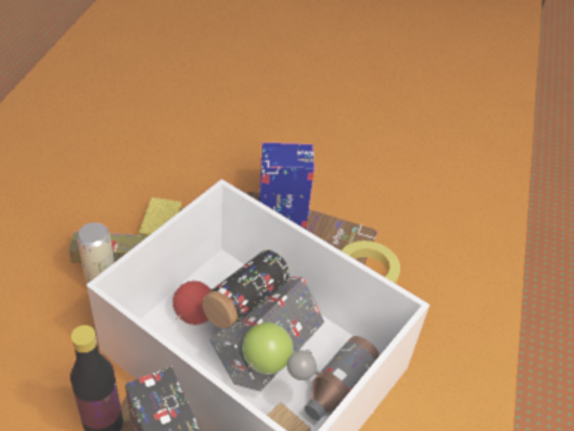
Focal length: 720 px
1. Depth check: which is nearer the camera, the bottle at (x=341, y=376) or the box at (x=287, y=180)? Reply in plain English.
In the comparison between the bottle at (x=341, y=376) and the box at (x=287, y=180), the closer to the camera is the bottle.
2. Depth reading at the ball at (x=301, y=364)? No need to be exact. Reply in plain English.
From the lens, the ball at (x=301, y=364) is about 100 centimeters away.
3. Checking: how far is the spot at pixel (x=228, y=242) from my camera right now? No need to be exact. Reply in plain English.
The distance from the camera to the spot at pixel (x=228, y=242) is 130 centimeters.
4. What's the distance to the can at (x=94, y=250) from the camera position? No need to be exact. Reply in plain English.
The z-distance from the camera to the can at (x=94, y=250) is 115 centimeters.
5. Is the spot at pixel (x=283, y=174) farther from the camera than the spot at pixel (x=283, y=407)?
yes
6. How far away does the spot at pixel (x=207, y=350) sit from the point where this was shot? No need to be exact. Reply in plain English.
Looking through the camera, the spot at pixel (x=207, y=350) is about 117 centimeters away.
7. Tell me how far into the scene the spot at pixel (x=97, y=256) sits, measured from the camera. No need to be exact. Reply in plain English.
The spot at pixel (x=97, y=256) has a depth from the camera of 116 centimeters.
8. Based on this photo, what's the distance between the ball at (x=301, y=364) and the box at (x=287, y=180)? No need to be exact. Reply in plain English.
The ball at (x=301, y=364) and the box at (x=287, y=180) are 38 centimeters apart.
